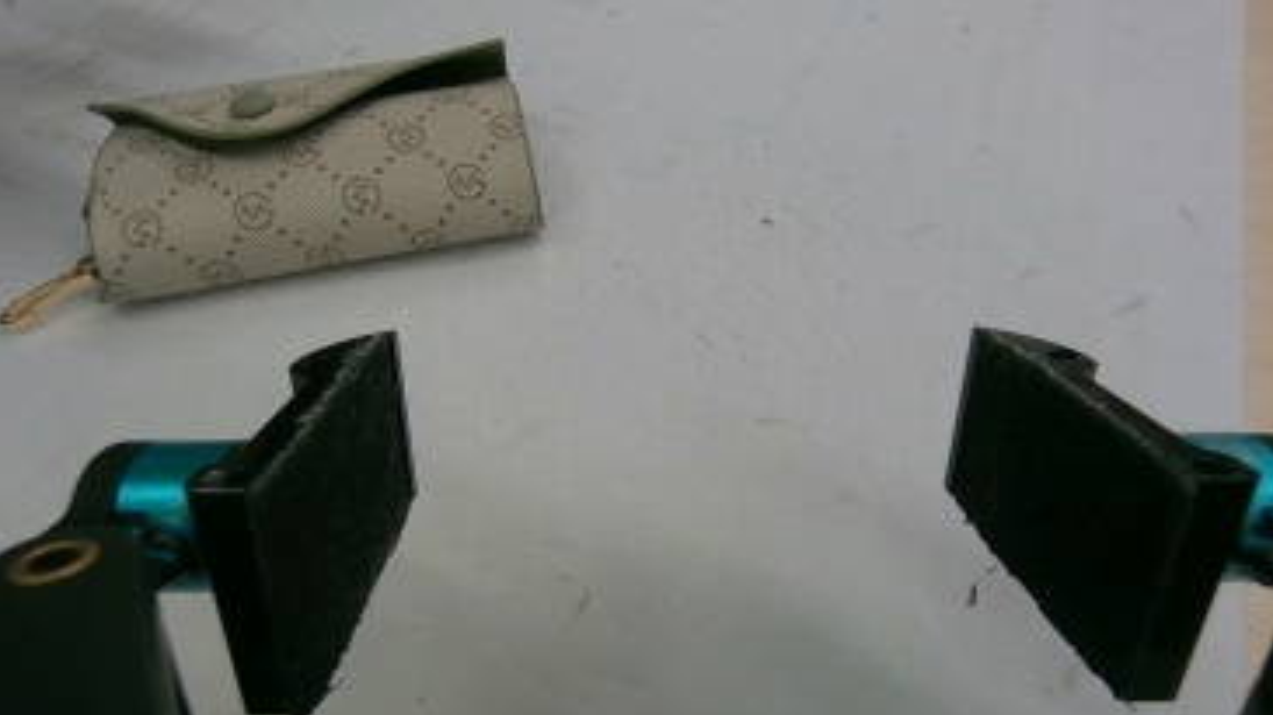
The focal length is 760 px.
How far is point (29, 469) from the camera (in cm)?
15.3
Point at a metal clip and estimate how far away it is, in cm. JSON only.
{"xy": [22, 319], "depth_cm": 17.5}
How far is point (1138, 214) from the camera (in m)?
0.19
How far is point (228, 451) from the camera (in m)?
0.08
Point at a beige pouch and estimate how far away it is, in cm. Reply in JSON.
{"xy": [298, 172], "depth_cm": 17.2}
